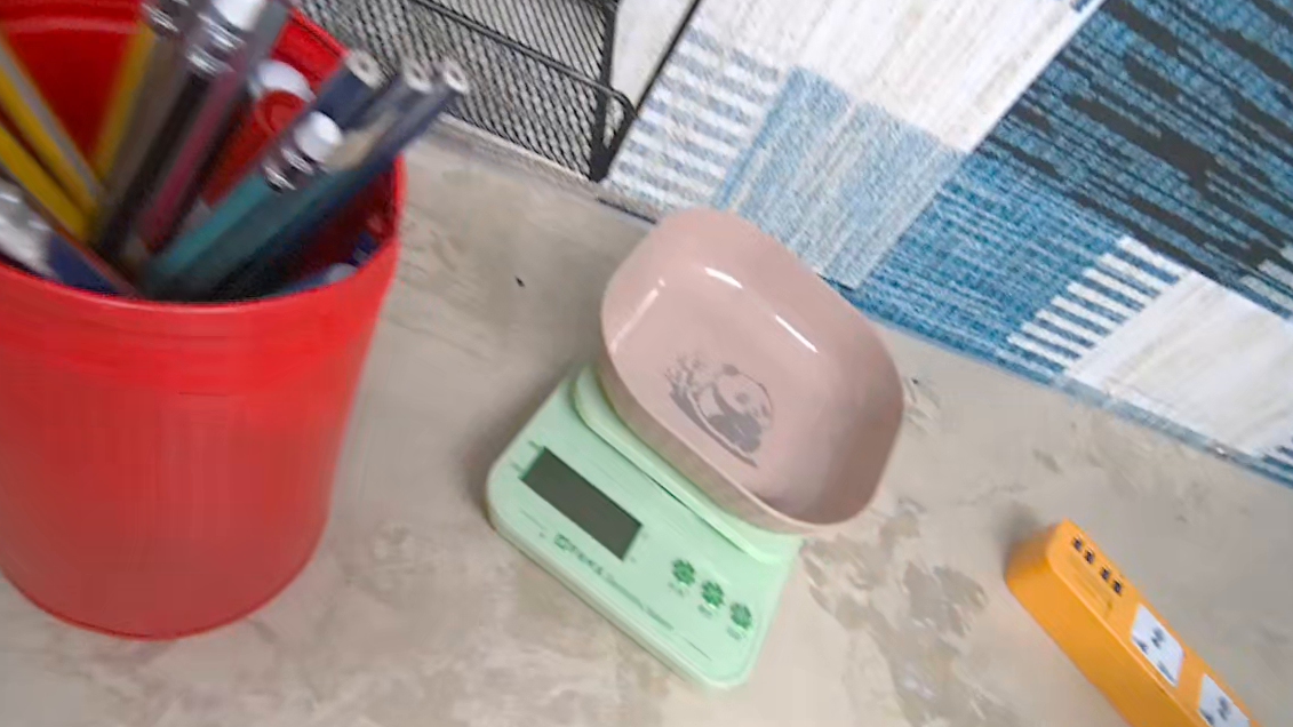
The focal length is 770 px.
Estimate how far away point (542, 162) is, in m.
0.45
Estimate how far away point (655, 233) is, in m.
0.34
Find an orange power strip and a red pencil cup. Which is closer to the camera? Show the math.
Orange power strip: at (1090, 608), depth ≈ 41.7 cm
Red pencil cup: at (144, 426), depth ≈ 16.1 cm
Comparison: 16.1 < 41.7
Answer: red pencil cup
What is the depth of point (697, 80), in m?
0.43
